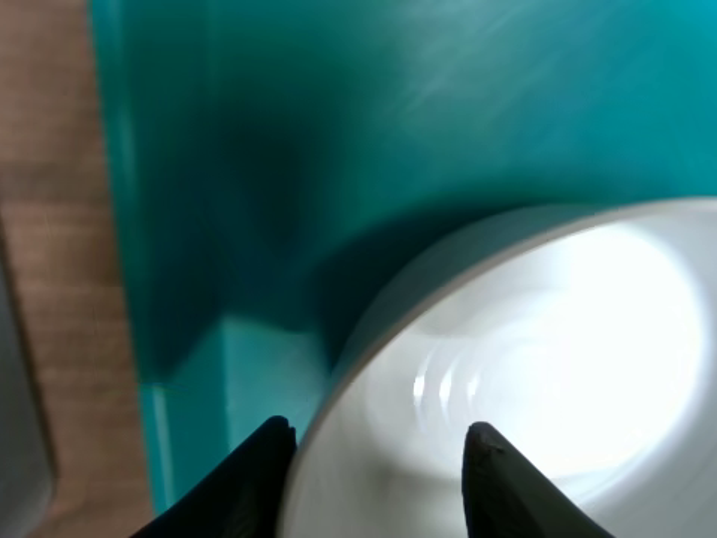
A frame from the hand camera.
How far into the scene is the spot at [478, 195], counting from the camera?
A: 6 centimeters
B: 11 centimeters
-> B
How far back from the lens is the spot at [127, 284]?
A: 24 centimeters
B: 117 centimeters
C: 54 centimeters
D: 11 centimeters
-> D
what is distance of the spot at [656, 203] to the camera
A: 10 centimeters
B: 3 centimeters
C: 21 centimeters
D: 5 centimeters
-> A
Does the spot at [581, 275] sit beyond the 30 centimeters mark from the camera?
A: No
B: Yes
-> A
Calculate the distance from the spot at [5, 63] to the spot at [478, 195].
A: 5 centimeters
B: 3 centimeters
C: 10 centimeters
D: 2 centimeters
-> C
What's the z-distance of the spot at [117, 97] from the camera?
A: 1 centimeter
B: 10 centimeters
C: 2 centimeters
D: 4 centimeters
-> B
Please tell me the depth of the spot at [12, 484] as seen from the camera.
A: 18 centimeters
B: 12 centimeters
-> B
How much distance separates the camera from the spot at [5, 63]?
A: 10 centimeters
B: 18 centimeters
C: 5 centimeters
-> A
